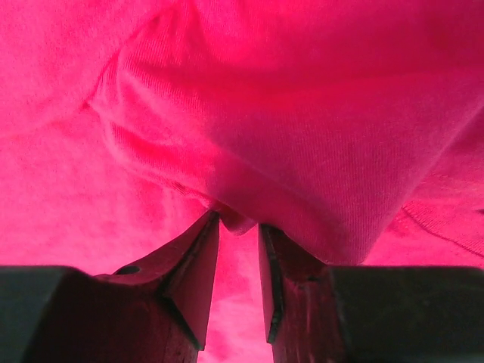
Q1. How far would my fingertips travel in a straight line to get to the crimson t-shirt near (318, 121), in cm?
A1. 6.8 centimeters

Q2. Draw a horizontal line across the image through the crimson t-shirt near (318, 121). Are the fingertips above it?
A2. no

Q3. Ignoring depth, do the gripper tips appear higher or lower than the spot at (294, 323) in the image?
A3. higher

